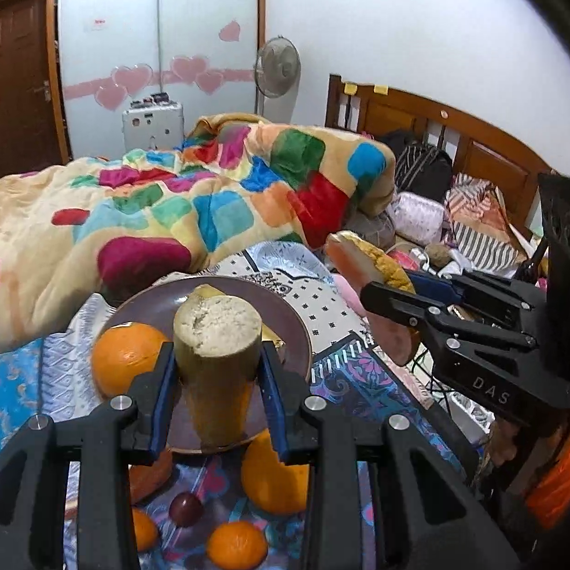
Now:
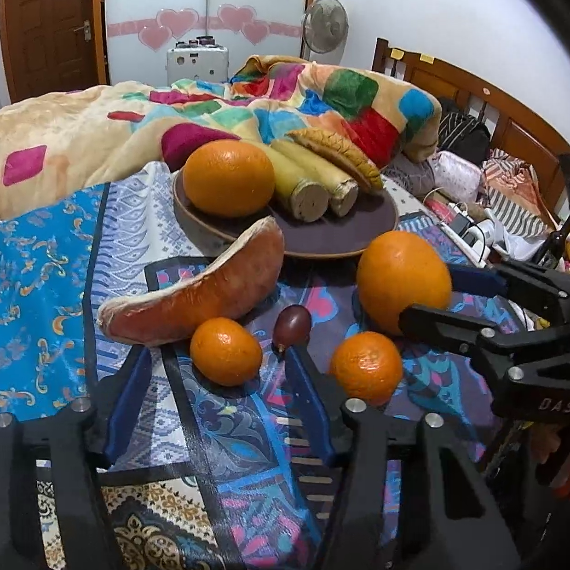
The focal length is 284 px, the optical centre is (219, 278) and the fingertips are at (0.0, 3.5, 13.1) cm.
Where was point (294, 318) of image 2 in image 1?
[183, 503]
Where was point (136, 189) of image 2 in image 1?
[65, 353]
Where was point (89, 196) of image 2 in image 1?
[28, 356]
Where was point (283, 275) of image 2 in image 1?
[183, 456]
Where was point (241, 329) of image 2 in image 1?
[141, 514]
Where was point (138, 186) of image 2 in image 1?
[66, 348]
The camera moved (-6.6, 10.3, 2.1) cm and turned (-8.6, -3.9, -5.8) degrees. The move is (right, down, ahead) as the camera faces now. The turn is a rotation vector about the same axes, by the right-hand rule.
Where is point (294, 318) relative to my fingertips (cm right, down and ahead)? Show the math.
Same point in image 1: (183, 503)
Lens distortion: too large to triangulate
Estimated depth: about 14.0 cm
Right of the camera = (x - centre x) * depth / focal length = (294 - 219) * 14.0 / 284 = 3.7 cm
Down from the camera = (y - centre y) * depth / focal length = (318 - 278) * 14.0 / 284 = 2.0 cm
Offset = (right, down, depth) - fingertips = (3.7, 2.0, 14.0) - (0.0, 3.5, 13.1) = (3.7, -1.5, 0.9) cm
Is that point where the fingertips would close? maybe
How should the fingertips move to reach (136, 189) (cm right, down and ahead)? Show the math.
Same point in image 1: (65, 353)
Lens distortion: too large to triangulate
Estimated depth: about 24.2 cm
Right of the camera: about -7.6 cm
Down from the camera: about -8.0 cm
Offset = (right, down, depth) - fingertips = (-7.6, -8.0, 24.2) - (0.0, 3.5, 13.1) = (-7.6, -11.5, 11.1) cm
Is that point where the fingertips would close? no
